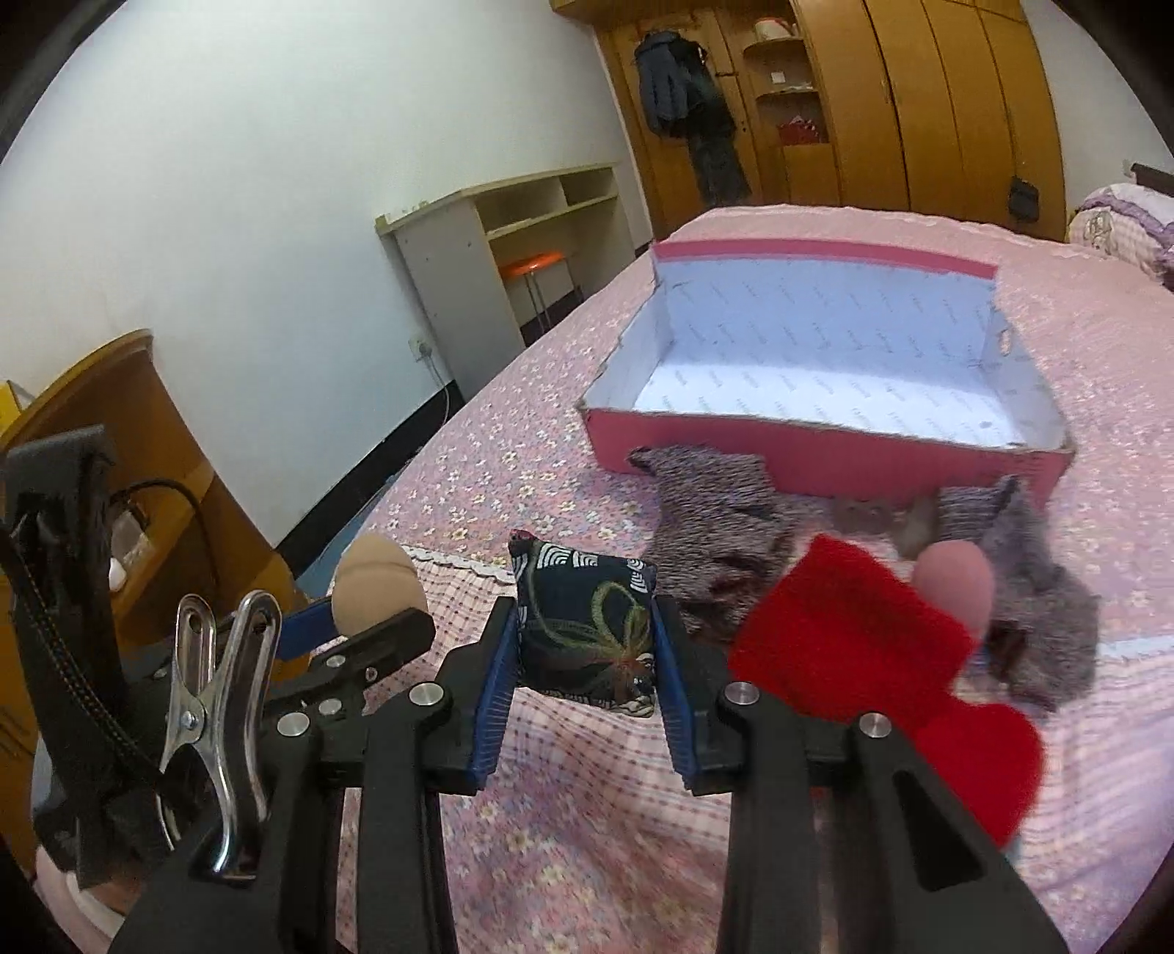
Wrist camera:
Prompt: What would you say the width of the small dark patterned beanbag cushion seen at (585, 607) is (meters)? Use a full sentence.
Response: Width-wise, the small dark patterned beanbag cushion seen at (585, 607) comes in at 0.032 m.

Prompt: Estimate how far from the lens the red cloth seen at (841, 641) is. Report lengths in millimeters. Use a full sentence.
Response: The red cloth seen at (841, 641) sits 126 mm from the camera.

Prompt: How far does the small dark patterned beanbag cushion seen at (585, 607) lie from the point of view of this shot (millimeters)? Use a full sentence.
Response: The distance between the lens and the small dark patterned beanbag cushion seen at (585, 607) is 105 mm.

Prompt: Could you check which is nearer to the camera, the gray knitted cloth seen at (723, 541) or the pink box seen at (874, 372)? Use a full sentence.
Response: For the gray knitted cloth seen at (723, 541) versus the pink box seen at (874, 372), closer to the camera is the gray knitted cloth.

